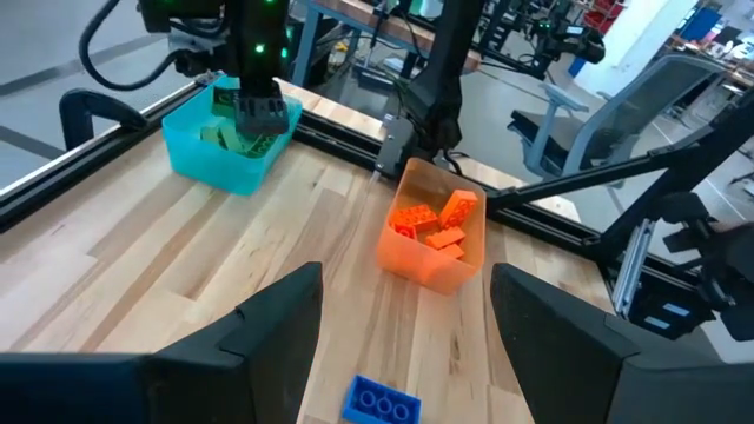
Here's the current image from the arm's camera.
| hand lateral shift for the blue block @ (378, 405) | left: 1.1 cm |
| the blue block @ (378, 405) distance from viewpoint | 33.4 cm |
| the square orange plastic bin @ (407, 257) distance (gripper tips) | 34.9 cm |
